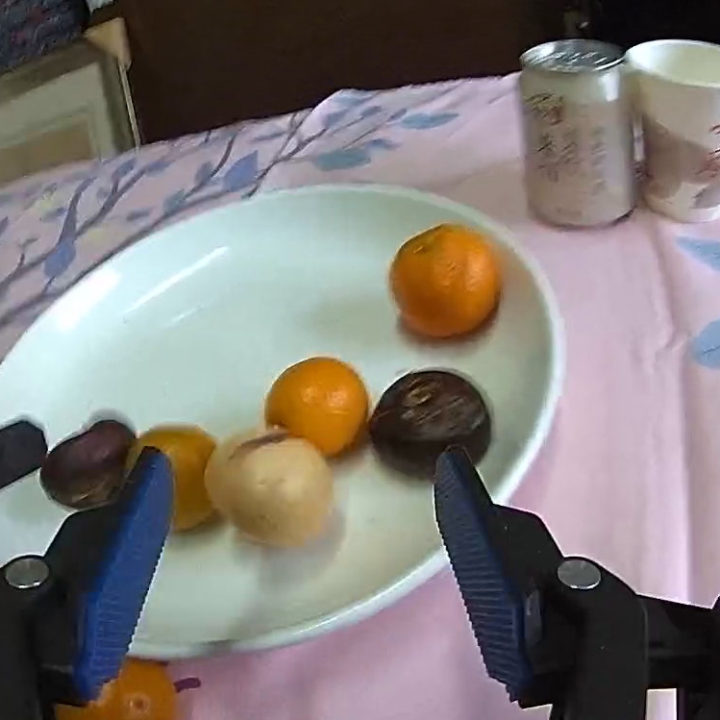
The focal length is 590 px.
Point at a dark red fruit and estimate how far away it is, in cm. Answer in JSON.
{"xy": [434, 410], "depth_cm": 18.9}
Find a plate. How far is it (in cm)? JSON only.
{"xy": [183, 328], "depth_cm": 30.7}
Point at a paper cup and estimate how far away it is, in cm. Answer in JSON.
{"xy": [689, 86], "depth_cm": 21.8}
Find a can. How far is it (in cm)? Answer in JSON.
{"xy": [578, 124], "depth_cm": 25.8}
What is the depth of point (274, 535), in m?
0.166
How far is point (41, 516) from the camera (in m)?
0.213
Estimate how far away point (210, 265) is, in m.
0.329
